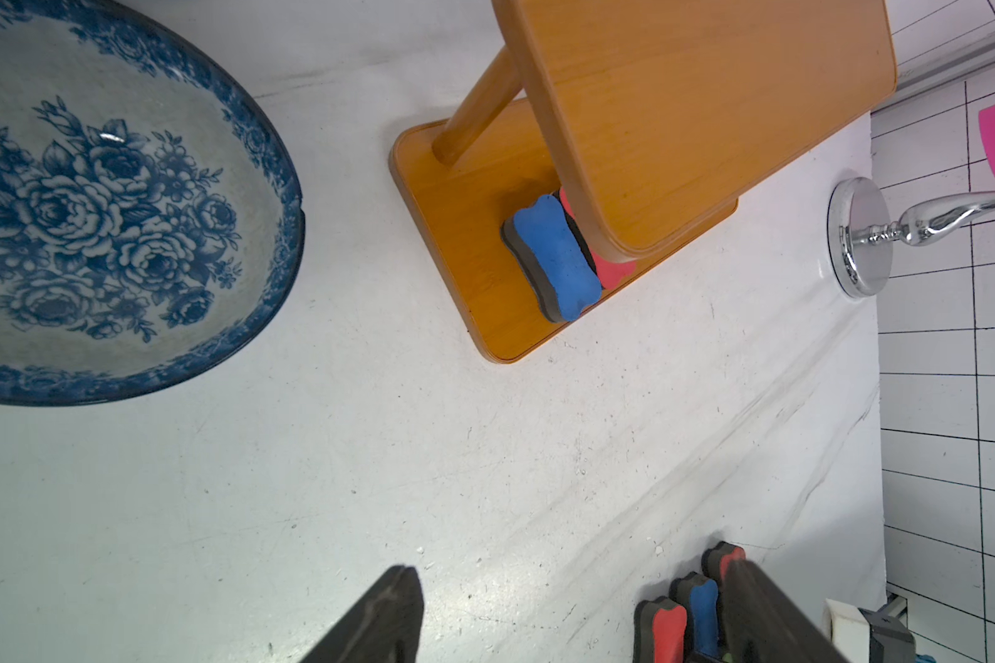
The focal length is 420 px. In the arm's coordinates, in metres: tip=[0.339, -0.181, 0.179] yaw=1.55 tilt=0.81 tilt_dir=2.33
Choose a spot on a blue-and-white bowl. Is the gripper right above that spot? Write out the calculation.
Blue-and-white bowl: at (101, 190)
Spot straight below the gripper: (380, 460)
Gap right in the picture ≈ -0.105 m
Gap up in the picture ≈ 0.110 m
Picture right, in the arm's axes = (cos(yaw), sin(yaw)) = (cos(1.55), sin(1.55)) = (0.021, 1.000)
Picture up, in the arm's axes = (-sin(yaw), cos(yaw)) = (-1.000, 0.021)
Move = gap right * picture right + gap up * picture up = -0.105 * (0.021, 1.000) + 0.110 * (-1.000, 0.021) = (-0.112, -0.103) m
New position = tip + move = (0.339, -0.181) + (-0.112, -0.103) = (0.227, -0.284) m
Distance to move = sqrt((-0.112)^2 + (-0.103)^2) = 0.152 m
Lined up (within 0.02 m)? 0.152 >= 0.02, so no
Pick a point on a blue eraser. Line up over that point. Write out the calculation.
Blue eraser: at (557, 256)
Spot straight below the gripper: (380, 460)
Gap right in the picture ≈ 0.092 m
Gap up in the picture ≈ 0.109 m
Picture right, in the arm's axes = (cos(yaw), sin(yaw)) = (cos(1.55), sin(1.55)) = (0.021, 1.000)
Picture up, in the arm's axes = (-sin(yaw), cos(yaw)) = (-1.000, 0.021)
Move = gap right * picture right + gap up * picture up = 0.092 * (0.021, 1.000) + 0.109 * (-1.000, 0.021) = (-0.107, 0.094) m
New position = tip + move = (0.339, -0.181) + (-0.107, 0.094) = (0.232, -0.087) m
Distance to move = sqrt((-0.107)^2 + 0.094^2) = 0.142 m
Lined up to begin with (within 0.02 m)? 0.142 >= 0.02, so no
